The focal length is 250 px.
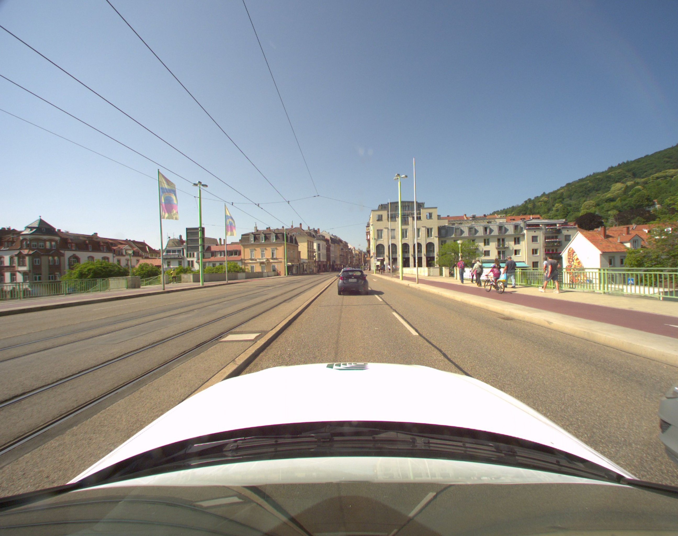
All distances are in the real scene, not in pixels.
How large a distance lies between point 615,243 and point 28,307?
6840 centimetres

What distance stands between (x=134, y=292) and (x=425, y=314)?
72.5ft

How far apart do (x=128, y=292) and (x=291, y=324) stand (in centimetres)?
1961

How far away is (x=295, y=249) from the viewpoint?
70596 millimetres

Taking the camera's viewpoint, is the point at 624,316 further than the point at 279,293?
No

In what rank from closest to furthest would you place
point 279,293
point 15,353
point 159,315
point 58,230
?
point 15,353 < point 159,315 < point 279,293 < point 58,230

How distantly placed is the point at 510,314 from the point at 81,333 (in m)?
11.6

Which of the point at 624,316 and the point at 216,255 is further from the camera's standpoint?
the point at 216,255

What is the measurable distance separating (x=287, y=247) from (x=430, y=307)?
189 feet

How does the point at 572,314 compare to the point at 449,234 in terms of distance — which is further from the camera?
the point at 449,234

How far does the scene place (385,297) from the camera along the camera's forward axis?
12.9m

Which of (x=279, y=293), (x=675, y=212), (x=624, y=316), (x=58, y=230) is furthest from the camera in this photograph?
(x=58, y=230)

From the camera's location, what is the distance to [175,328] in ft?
21.2

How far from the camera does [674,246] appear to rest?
74.7 ft

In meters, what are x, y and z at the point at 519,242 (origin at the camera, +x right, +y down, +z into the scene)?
(40.57, -5.48, 58.56)

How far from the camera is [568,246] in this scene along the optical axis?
4739cm

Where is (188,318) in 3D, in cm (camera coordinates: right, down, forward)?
(-480, 158, 786)

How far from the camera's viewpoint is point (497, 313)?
8013 mm

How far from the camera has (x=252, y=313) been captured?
8606mm

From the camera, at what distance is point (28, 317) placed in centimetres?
998

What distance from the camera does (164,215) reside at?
21253 millimetres

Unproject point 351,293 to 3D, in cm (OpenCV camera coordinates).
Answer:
(49, 159, 1504)

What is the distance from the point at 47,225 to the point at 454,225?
338ft
